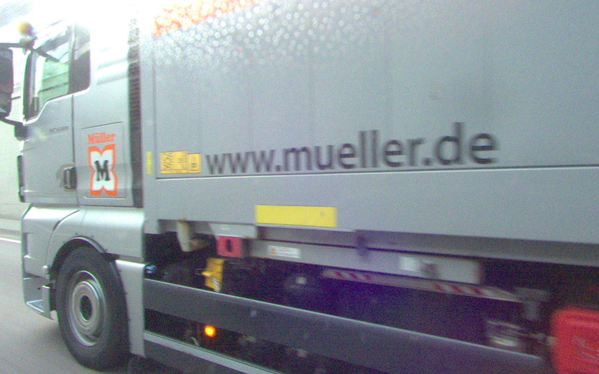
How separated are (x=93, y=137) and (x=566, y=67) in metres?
3.00

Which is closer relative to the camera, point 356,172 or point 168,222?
point 356,172

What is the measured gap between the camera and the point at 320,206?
1.83 meters

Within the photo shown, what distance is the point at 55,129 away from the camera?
331 centimetres

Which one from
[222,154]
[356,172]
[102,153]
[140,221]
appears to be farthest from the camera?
[102,153]

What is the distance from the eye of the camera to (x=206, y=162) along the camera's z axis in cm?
225

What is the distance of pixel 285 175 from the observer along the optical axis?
6.30 ft

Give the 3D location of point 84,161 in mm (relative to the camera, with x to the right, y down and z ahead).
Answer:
(-1741, -200, 3083)

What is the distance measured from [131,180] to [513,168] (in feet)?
8.18

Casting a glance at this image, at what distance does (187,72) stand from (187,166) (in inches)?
21.9

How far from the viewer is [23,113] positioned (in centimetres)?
377

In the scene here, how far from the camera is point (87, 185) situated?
3.08m

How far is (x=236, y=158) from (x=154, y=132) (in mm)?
741

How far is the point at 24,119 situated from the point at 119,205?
2003 millimetres

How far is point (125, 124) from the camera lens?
274 cm

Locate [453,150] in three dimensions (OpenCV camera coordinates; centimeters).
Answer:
(58, -13, 140)

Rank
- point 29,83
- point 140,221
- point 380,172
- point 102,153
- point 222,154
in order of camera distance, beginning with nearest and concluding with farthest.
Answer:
point 380,172 → point 222,154 → point 140,221 → point 102,153 → point 29,83

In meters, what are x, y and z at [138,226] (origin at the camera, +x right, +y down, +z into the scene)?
(-1.12, 0.26, 2.64)

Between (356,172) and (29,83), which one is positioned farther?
(29,83)

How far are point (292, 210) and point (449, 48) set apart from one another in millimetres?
976

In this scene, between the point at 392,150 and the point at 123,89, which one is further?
the point at 123,89

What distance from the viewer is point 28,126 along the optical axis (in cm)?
370

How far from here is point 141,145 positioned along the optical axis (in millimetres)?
2538
